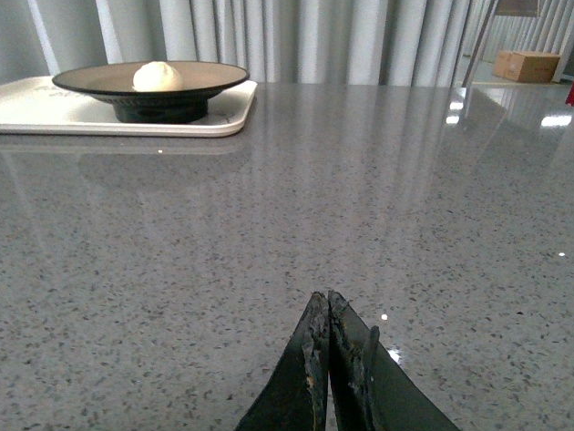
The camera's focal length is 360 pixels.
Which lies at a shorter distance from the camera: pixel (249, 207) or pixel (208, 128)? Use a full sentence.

Looking at pixel (249, 207) and pixel (208, 128), the camera sits closer to pixel (249, 207).

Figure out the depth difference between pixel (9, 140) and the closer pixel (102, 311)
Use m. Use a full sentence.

The depth offset of pixel (9, 140) relative to pixel (102, 311) is 0.208 m.

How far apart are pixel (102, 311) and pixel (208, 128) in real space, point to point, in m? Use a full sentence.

Measured in 3D, the distance from pixel (102, 311) to pixel (208, 128) is 0.256 m.

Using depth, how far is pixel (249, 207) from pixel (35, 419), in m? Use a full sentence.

A straight line from pixel (249, 207) to pixel (35, 419) would be 0.169 m long.

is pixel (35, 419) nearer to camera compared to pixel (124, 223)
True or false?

True

